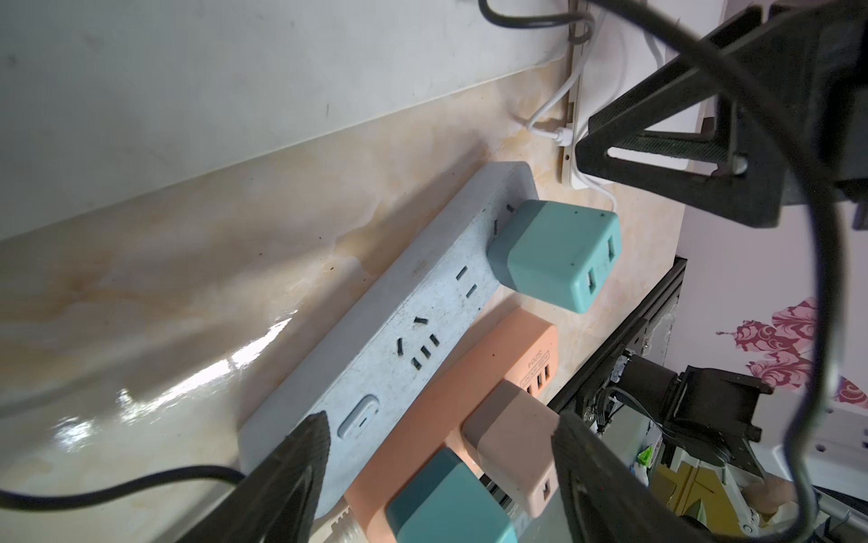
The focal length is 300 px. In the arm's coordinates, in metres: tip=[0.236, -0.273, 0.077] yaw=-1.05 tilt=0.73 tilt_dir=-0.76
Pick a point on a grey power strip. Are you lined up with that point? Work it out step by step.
Grey power strip: at (399, 324)
Where the gripper would land if lowered straight down: (376, 375)
Offset right in the picture ≈ 0.011 m
Offset up in the picture ≈ 0.018 m
Picture right, in the arm's axes = (cos(yaw), sin(yaw)) = (cos(-1.05), sin(-1.05)) = (0.498, -0.867)
Picture up, in the arm's axes = (-sin(yaw), cos(yaw)) = (0.867, 0.498)
Move = offset right · picture right + offset up · picture up = 0.011 · (0.498, -0.867) + 0.018 · (0.867, 0.498) = (0.021, -0.001) m
New position = tip + move = (0.236, -0.273) + (0.021, -0.001) = (0.257, -0.274) m
Length of the move = √(0.021² + (-0.001)²) = 0.021 m
Lined up (within 0.02 m)? 0.021 ≥ 0.02, so no
